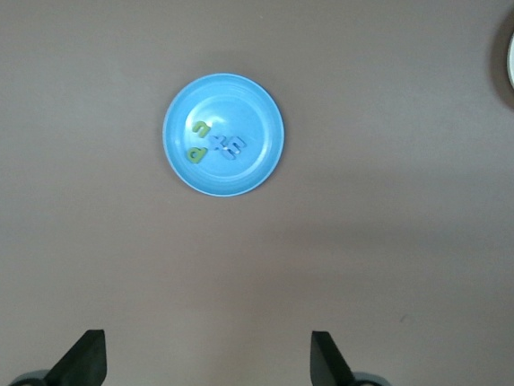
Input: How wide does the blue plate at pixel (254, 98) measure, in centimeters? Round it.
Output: 20 centimeters
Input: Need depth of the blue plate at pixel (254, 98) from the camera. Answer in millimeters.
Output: 572 millimeters
